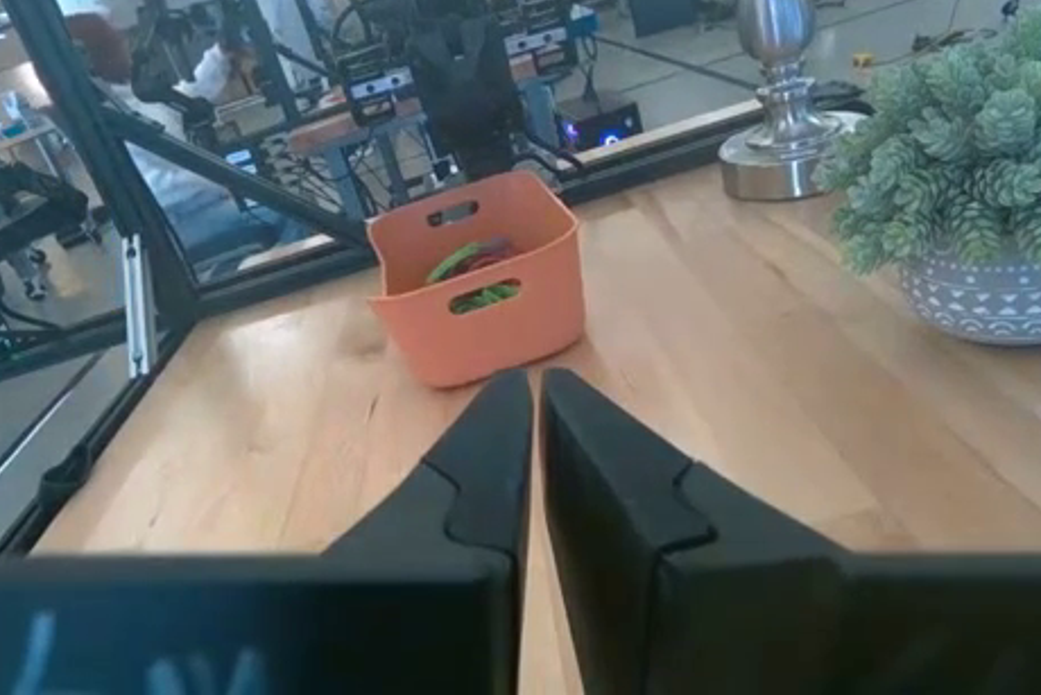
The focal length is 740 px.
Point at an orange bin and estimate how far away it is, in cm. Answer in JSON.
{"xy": [460, 345], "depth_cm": 46.7}
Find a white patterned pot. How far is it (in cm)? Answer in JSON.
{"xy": [1012, 302], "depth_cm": 33.3}
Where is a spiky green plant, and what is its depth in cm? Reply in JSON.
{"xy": [1024, 148], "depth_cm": 30.1}
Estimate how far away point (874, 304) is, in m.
0.431
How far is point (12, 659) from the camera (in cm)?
3.6
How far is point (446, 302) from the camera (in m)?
0.450
